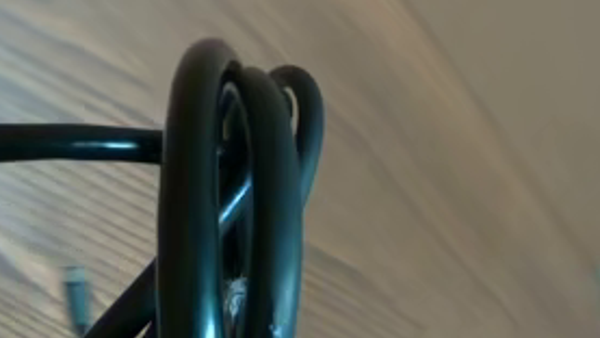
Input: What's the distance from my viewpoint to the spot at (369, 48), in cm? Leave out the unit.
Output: 60.7
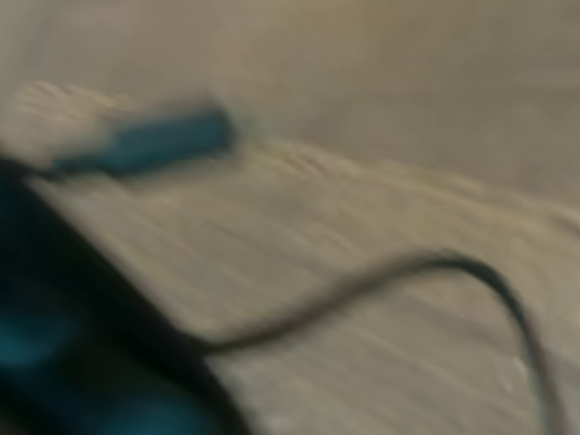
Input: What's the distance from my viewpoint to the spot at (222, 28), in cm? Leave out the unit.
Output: 68.4
